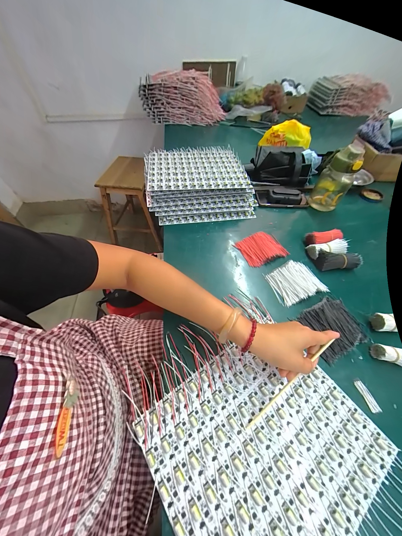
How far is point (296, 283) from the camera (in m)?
0.41
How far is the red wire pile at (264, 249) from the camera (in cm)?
48.5
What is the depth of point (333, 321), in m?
0.36
